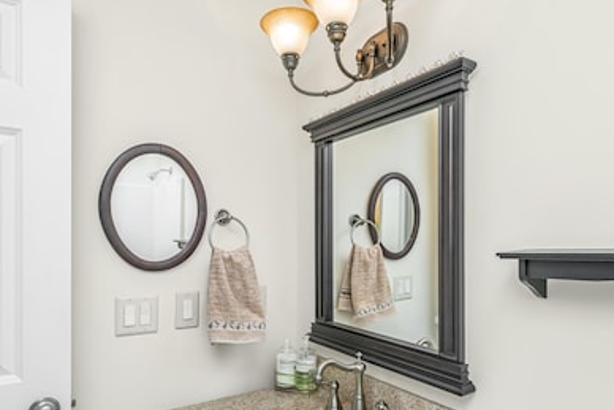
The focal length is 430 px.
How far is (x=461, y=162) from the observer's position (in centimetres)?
109

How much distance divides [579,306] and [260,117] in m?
1.25

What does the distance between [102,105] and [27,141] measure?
0.32 metres

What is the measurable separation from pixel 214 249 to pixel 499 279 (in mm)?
941

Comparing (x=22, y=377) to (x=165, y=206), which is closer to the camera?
(x=22, y=377)

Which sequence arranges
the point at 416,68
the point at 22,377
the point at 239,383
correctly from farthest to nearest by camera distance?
the point at 239,383 > the point at 416,68 > the point at 22,377

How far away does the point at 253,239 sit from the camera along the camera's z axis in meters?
1.63

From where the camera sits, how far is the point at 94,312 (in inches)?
51.3

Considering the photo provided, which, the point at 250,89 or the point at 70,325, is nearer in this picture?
the point at 70,325

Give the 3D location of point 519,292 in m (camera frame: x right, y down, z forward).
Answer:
(0.49, 0.20, 0.95)

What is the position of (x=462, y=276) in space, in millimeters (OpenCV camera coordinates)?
(398, 184, 1063)

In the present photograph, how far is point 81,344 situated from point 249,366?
1.89ft

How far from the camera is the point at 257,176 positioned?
166 cm

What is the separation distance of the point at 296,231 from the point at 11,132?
0.97 m

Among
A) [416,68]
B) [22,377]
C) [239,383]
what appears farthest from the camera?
[239,383]

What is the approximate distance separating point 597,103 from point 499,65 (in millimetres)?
257

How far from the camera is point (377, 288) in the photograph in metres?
1.32

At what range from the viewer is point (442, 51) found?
1199 mm

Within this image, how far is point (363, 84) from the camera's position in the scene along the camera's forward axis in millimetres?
1454

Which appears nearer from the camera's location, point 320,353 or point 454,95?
point 454,95

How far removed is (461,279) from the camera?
1.06 m

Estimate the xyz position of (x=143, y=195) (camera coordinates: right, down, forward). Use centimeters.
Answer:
(-53, -2, 142)

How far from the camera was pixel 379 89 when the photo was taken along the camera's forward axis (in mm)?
1387
